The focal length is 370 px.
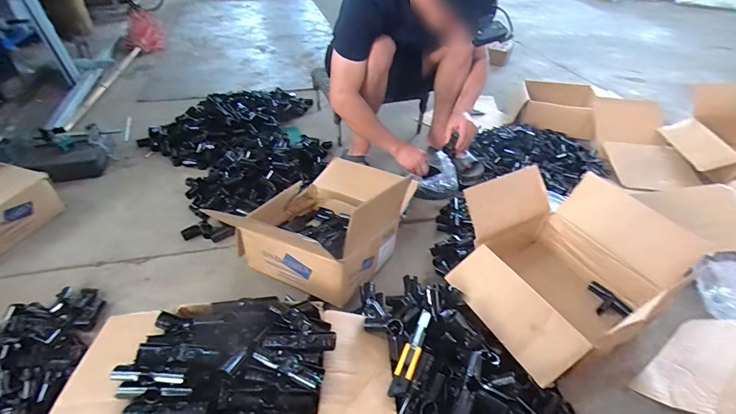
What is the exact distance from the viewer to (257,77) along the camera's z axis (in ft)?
7.231

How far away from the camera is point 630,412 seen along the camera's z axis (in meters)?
0.771

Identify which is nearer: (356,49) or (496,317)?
(496,317)

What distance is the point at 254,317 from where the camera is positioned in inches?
28.68

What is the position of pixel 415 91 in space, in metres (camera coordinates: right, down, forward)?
(0.196, -0.481, 1.546)

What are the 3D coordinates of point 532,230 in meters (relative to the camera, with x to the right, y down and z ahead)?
(0.471, 0.068, 1.057)

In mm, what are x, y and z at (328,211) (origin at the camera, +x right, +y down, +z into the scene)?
(-131, 15, 1217)

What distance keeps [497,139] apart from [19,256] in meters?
1.660

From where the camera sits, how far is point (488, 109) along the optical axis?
1808mm

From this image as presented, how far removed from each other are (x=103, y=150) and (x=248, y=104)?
0.605 m

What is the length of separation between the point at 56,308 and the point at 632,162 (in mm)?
1964

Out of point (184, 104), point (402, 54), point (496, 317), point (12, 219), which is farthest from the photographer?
point (184, 104)

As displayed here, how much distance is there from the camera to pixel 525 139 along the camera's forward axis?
154.8 cm

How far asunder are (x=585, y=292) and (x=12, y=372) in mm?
1330

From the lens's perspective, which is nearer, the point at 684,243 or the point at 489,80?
the point at 684,243

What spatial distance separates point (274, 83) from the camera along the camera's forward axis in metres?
2.198

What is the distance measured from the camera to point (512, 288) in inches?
33.58

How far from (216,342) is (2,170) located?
1069mm

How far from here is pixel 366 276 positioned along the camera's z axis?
3.072 feet

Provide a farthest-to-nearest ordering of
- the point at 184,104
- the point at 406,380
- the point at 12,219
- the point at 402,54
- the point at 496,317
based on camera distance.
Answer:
the point at 184,104 → the point at 402,54 → the point at 12,219 → the point at 496,317 → the point at 406,380

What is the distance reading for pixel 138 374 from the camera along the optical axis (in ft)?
2.039

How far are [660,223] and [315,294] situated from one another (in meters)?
0.858

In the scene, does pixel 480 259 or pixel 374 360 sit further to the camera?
pixel 480 259
